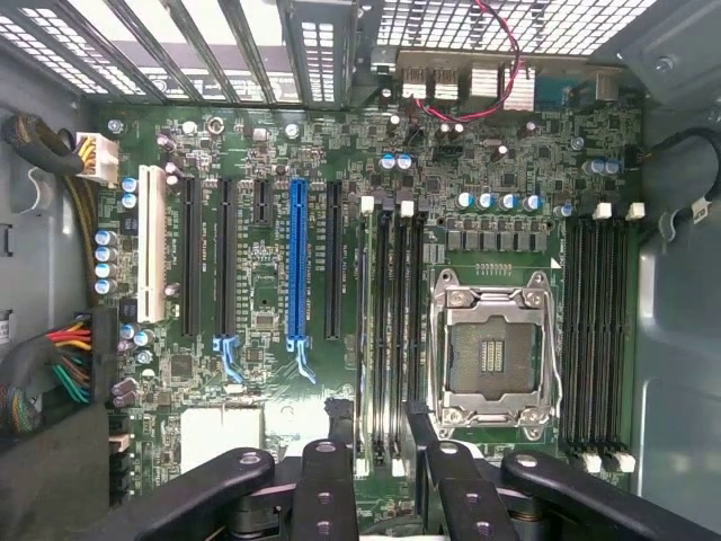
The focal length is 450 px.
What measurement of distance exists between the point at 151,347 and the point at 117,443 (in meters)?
0.056

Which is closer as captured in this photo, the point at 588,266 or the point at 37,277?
the point at 37,277

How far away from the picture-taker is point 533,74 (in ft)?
0.771

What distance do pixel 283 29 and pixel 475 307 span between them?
174 mm

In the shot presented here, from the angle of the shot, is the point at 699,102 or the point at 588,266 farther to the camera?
the point at 588,266

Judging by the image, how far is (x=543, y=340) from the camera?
0.863ft

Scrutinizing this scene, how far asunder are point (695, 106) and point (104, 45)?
10.89 inches

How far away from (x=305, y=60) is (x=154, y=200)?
114 millimetres

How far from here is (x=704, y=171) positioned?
0.738 feet

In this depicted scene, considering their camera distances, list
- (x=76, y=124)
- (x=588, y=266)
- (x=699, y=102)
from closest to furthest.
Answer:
(x=699, y=102) → (x=76, y=124) → (x=588, y=266)

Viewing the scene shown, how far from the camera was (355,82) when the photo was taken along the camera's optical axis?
251mm

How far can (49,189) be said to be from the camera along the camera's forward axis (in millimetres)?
218

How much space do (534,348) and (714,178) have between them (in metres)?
0.127

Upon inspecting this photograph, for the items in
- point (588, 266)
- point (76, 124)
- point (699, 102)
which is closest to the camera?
point (699, 102)

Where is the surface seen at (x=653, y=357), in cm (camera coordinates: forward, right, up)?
(26.1, 17.5, -4.9)

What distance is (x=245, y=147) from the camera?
257mm

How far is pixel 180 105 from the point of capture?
0.255m

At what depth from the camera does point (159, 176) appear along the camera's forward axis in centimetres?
24.4

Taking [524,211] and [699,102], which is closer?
[699,102]

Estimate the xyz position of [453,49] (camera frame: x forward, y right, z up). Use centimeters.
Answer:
(22.6, 4.8, 11.6)

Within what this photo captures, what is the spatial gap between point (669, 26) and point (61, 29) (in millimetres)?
250

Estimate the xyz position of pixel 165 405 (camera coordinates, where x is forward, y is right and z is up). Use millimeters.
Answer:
(256, -113, -75)

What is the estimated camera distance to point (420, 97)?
0.247 m
